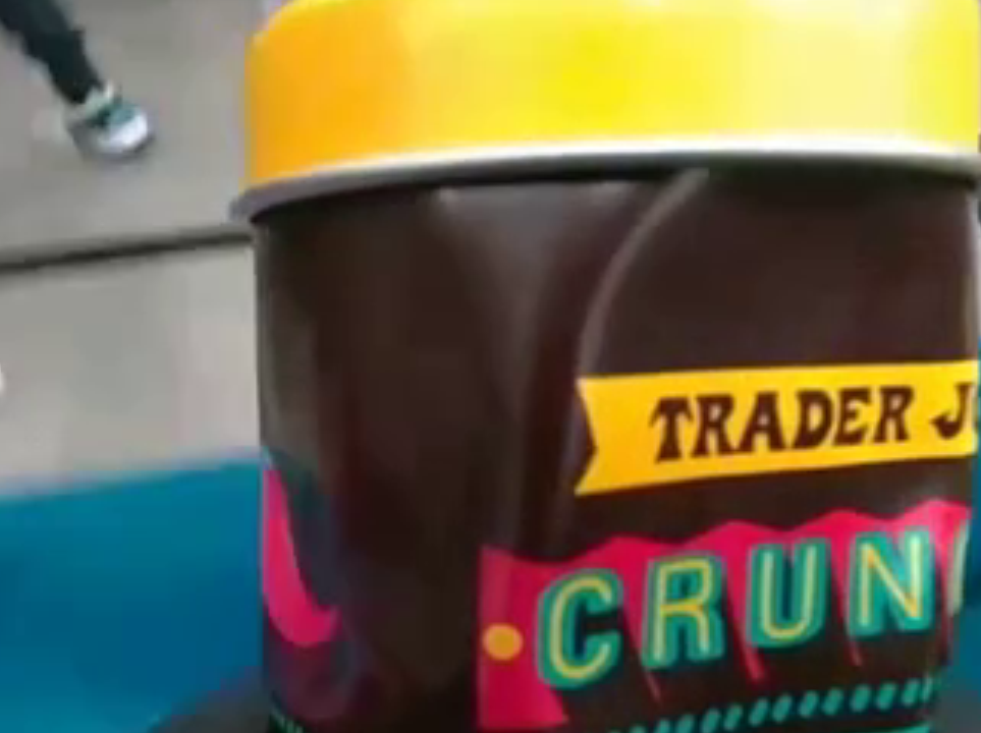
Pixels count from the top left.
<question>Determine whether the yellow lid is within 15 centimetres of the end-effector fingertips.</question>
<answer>yes</answer>
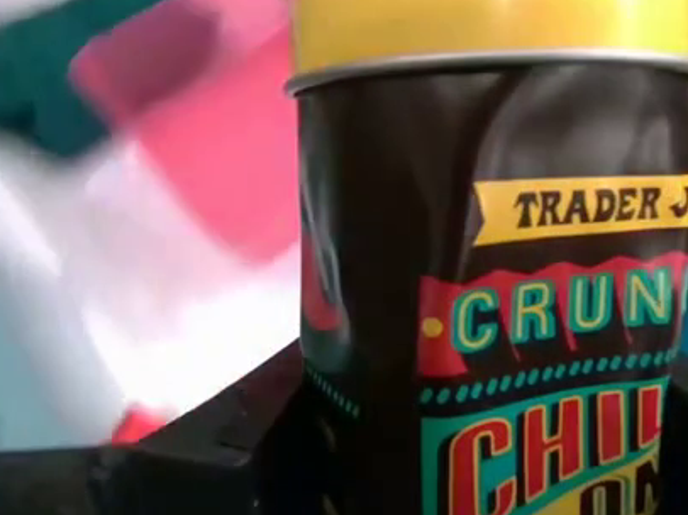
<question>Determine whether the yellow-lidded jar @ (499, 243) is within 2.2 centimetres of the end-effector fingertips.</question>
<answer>no</answer>
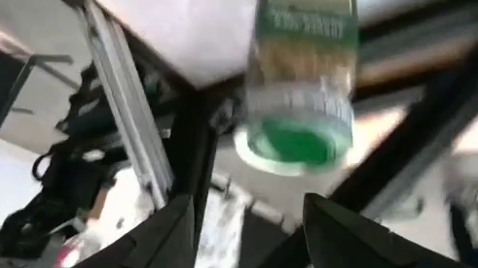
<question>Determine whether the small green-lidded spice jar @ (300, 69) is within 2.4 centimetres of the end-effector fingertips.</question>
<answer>no</answer>
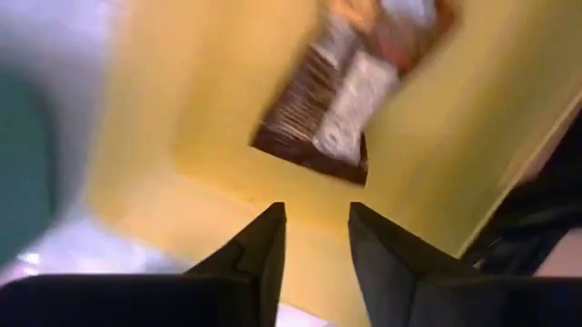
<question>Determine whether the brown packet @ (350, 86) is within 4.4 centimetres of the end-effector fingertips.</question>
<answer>no</answer>
